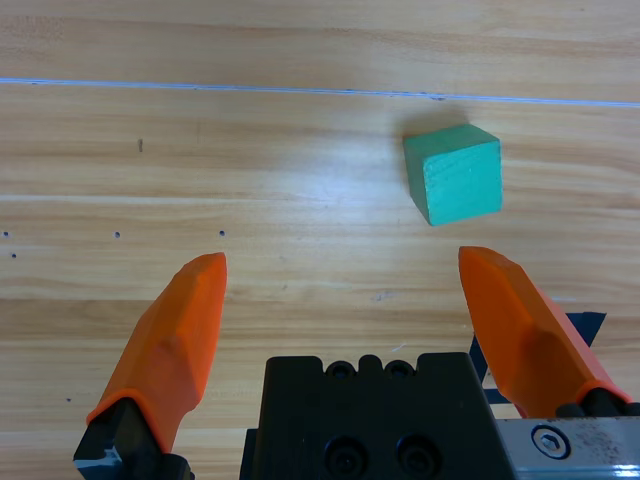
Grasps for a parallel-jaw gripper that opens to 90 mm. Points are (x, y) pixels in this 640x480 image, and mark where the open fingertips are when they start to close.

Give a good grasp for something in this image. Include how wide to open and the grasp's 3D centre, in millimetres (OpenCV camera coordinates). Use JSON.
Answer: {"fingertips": [[373, 155], [513, 174]], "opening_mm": 86, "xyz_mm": [74, -46, 230]}

